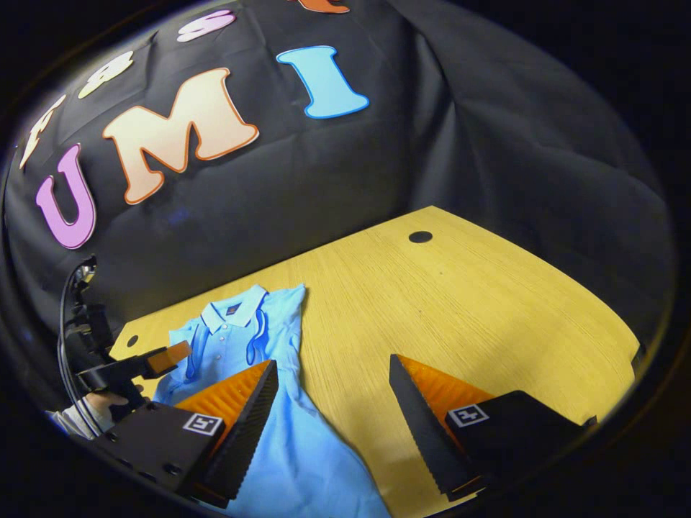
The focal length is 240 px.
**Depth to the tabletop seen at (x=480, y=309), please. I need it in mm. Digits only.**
287

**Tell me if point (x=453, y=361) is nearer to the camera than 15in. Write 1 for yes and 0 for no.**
1

